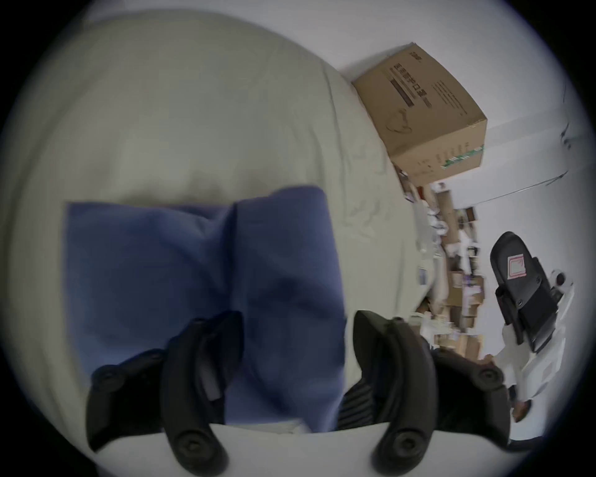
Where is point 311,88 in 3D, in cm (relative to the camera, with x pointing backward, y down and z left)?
(-31.8, -35.7, -3.2)

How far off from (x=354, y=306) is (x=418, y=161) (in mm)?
770

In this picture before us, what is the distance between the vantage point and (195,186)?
0.439 ft

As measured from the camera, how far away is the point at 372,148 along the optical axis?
496 millimetres

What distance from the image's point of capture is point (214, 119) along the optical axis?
15.2 cm

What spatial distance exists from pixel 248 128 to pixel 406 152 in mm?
698

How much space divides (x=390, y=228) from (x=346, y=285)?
276 millimetres

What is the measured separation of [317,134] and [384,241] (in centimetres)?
28.6

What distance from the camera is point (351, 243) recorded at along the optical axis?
0.288 m

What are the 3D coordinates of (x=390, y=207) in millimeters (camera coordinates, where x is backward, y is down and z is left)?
(-485, -97, -280)

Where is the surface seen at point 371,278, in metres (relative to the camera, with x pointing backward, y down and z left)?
(-0.318, 0.075, -0.142)

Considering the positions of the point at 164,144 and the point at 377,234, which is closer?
the point at 164,144

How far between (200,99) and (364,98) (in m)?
0.889

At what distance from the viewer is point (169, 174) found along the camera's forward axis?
0.118 metres

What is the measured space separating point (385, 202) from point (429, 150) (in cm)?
43.2

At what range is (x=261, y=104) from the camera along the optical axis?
0.202 m

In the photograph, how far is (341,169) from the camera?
307 millimetres

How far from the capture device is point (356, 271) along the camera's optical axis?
0.933ft

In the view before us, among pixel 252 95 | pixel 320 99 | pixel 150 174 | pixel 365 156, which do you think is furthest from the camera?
pixel 365 156

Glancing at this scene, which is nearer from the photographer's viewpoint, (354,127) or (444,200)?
(354,127)

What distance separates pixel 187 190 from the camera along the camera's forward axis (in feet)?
0.423

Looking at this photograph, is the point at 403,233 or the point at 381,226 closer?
the point at 381,226

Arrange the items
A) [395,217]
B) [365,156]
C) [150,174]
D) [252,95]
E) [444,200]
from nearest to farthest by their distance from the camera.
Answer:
[150,174]
[252,95]
[365,156]
[395,217]
[444,200]
